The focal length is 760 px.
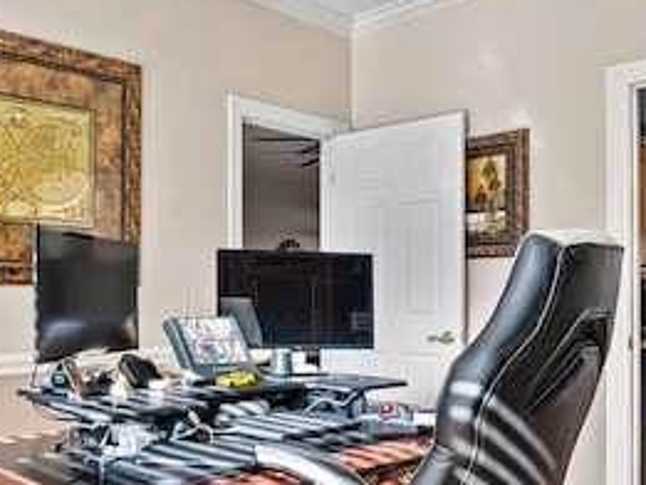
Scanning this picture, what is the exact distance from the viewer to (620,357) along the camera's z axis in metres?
3.56

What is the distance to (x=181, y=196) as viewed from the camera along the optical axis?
3.60m

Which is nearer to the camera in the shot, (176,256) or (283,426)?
(283,426)

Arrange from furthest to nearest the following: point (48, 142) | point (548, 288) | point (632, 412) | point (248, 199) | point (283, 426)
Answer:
1. point (248, 199)
2. point (632, 412)
3. point (48, 142)
4. point (283, 426)
5. point (548, 288)

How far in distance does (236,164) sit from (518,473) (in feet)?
8.75

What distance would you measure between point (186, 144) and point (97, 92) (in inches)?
21.9

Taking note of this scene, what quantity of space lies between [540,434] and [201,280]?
2.40 meters

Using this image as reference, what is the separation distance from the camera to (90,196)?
3.17 metres

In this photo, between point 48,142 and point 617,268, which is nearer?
point 617,268

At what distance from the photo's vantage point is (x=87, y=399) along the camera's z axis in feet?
6.23

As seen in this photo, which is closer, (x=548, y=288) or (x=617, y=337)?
(x=548, y=288)

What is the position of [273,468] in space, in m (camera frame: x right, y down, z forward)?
(-0.11, 0.47, 1.55)

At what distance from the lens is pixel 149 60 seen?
11.5 feet

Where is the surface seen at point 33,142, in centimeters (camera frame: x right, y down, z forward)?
(-118, -41, 296)

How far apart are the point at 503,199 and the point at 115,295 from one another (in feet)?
7.84

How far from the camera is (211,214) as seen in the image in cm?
376

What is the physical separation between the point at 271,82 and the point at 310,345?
2.01m

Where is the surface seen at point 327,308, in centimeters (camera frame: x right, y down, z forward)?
(0, 22, 258)

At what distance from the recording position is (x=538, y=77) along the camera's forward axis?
3935mm

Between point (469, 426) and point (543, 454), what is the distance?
226 millimetres

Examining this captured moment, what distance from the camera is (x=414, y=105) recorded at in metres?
4.36

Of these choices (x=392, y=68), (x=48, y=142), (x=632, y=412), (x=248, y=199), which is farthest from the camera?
(x=248, y=199)

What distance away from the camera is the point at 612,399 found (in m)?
3.56
